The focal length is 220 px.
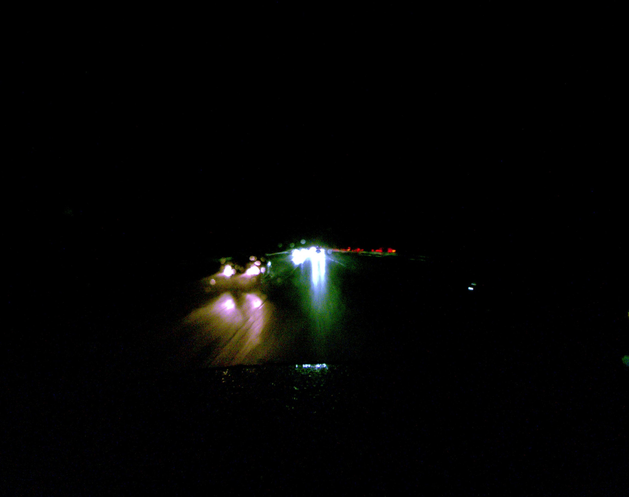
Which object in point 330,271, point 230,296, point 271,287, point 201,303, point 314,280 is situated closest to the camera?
point 201,303

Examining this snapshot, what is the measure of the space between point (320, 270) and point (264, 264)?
6803mm

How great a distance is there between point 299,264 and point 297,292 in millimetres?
15328

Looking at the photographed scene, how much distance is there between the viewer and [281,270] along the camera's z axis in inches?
685

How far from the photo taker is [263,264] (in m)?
12.0

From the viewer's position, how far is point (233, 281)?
9.72m

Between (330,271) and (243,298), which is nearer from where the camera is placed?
(243,298)

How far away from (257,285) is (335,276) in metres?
4.91

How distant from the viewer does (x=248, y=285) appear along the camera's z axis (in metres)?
9.82

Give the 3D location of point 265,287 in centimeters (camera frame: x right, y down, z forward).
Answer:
(-232, 166, 1018)

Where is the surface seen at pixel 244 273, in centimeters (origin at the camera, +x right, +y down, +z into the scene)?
(-315, 100, 976)

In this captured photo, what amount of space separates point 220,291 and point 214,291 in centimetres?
34

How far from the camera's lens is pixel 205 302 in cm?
740

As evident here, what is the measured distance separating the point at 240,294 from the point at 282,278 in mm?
3641

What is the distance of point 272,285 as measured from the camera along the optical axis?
10500 mm

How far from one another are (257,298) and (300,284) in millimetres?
3134

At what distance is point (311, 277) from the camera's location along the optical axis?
12930 millimetres

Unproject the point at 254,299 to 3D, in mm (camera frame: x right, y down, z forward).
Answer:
(-2155, 1694, 7750)

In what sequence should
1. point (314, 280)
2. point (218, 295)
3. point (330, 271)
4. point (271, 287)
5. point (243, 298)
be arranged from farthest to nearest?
point (330, 271)
point (314, 280)
point (271, 287)
point (218, 295)
point (243, 298)

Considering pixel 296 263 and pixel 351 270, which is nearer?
pixel 351 270

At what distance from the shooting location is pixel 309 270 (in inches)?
691

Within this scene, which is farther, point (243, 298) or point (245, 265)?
point (245, 265)

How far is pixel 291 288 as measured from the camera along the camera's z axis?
371 inches
